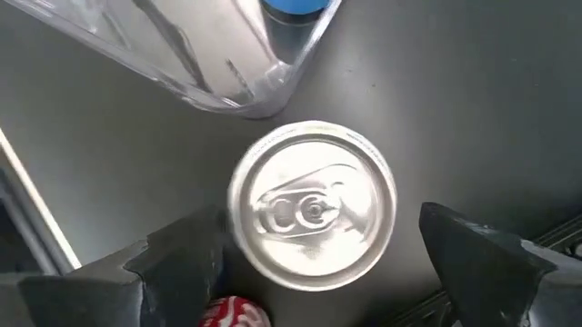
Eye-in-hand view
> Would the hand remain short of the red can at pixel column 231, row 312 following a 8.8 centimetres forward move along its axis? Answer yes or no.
No.
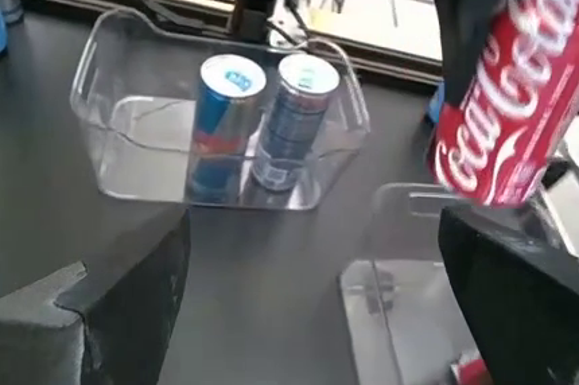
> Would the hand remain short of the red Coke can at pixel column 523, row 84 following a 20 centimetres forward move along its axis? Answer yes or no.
No.
